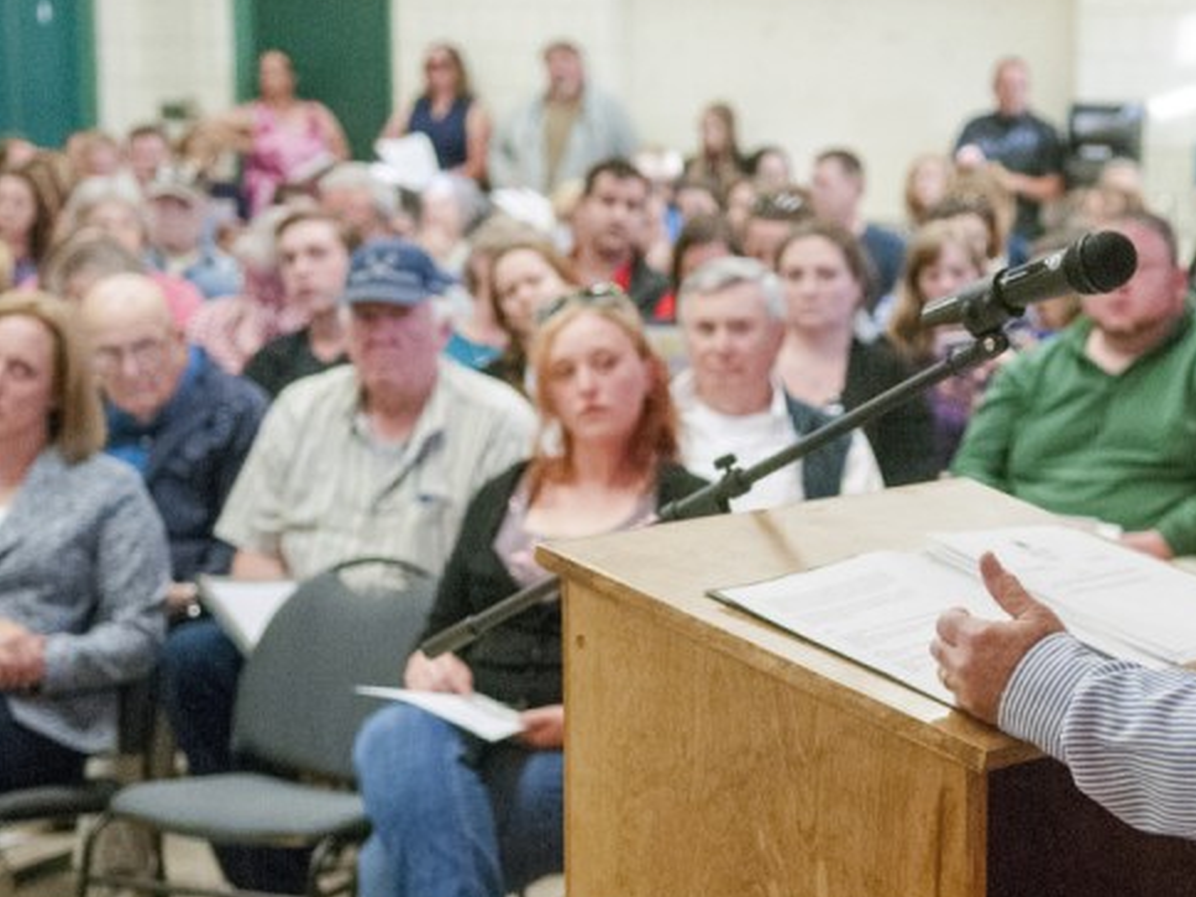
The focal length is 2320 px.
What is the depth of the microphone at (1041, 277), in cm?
193.4
